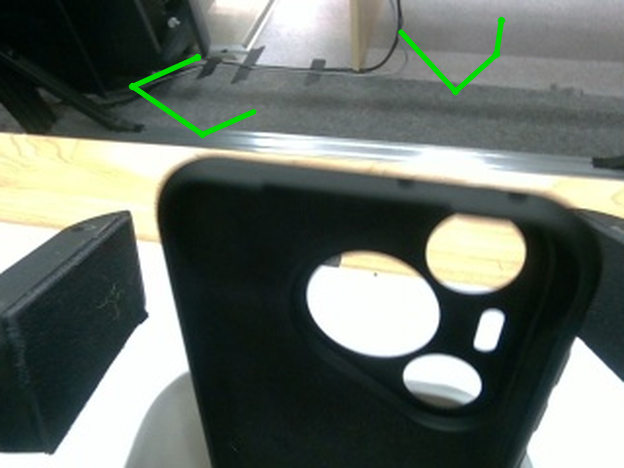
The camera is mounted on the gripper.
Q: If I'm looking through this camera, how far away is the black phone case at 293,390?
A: 102 mm
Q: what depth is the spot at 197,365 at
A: 100 mm
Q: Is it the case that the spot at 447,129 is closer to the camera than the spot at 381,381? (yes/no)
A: no
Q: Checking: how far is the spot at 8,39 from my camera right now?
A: 1184 mm
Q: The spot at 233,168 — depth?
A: 76 mm
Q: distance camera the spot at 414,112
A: 1274 mm
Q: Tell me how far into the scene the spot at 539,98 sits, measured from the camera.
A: 1251 mm
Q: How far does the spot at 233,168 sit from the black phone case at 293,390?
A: 57 mm
